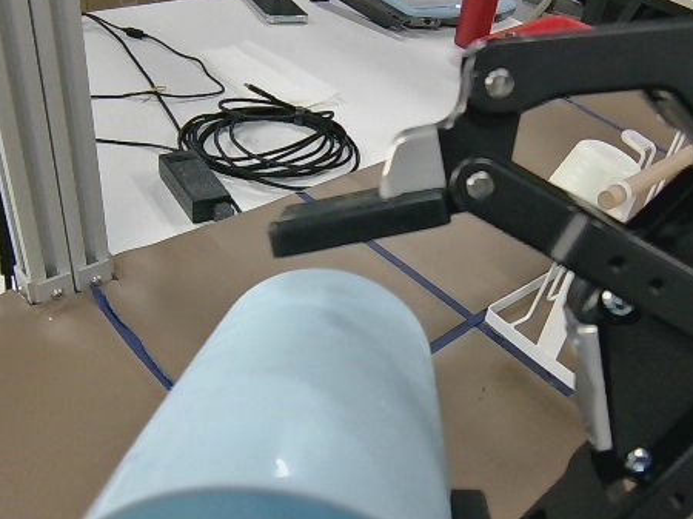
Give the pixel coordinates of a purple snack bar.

I don't see the purple snack bar anywhere in the frame.

Say the depth of the surface at 430,502.

Around 0.124 m.

Find any cup. Give the pixel, then the depth in m.

288,430, 0.118 m

